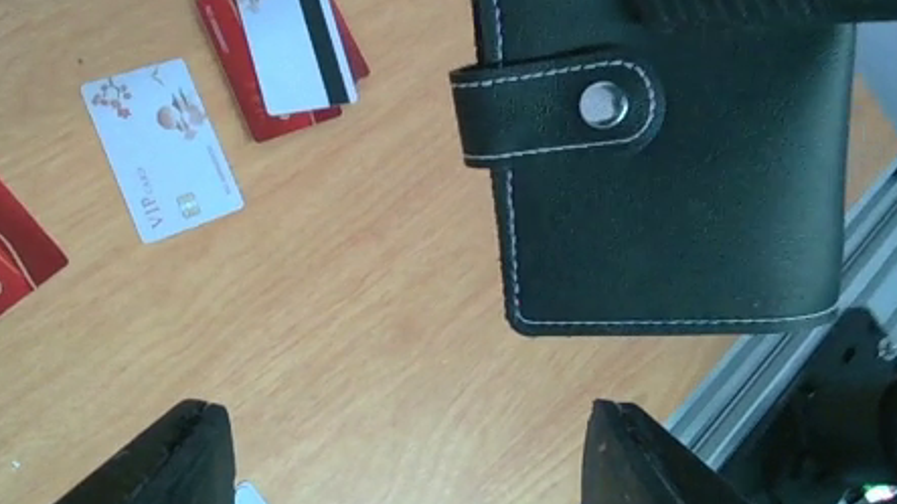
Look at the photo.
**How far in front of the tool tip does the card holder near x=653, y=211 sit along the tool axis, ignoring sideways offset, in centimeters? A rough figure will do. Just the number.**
8

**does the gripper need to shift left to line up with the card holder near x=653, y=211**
No

